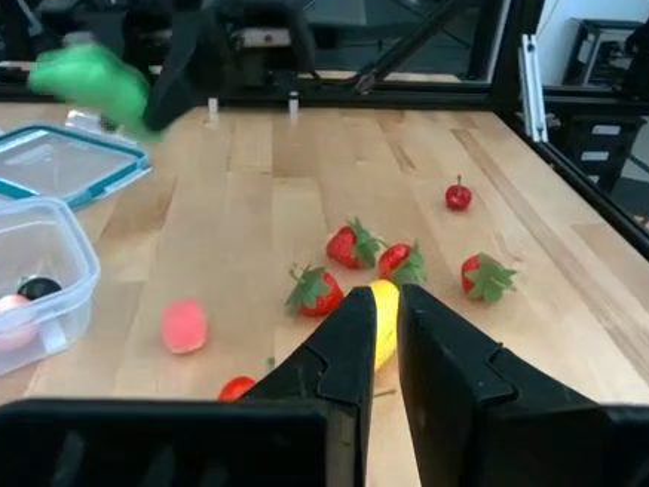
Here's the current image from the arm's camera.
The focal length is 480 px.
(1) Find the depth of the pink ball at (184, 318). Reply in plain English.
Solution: Around 29.2 centimeters.
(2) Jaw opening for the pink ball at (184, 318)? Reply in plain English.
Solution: Close to 2.6 centimeters.
